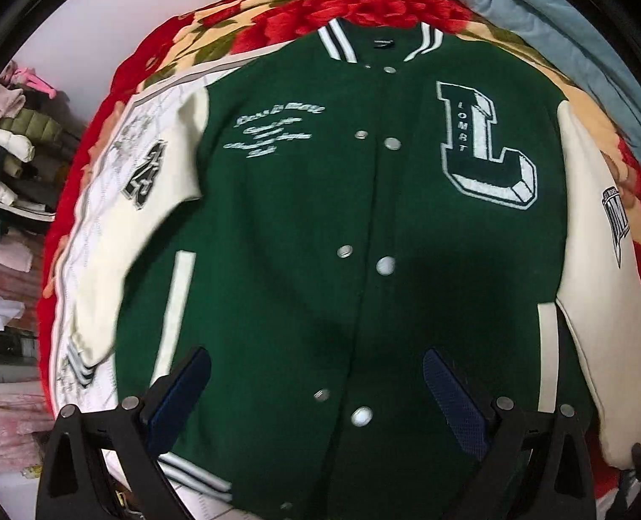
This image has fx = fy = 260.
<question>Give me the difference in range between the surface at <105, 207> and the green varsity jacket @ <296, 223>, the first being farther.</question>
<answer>by 0.176 m</answer>
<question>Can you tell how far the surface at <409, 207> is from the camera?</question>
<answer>Somewhere near 0.202 m.</answer>
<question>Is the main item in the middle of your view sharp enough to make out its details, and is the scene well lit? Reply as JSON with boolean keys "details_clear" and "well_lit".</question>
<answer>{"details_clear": true, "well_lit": true}</answer>
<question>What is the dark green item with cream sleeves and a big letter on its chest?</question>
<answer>A varsity jacket</answer>
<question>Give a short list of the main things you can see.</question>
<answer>Varsity jacket, patterned bedding, blue fabric, pile of clothes, gripper jaws</answer>
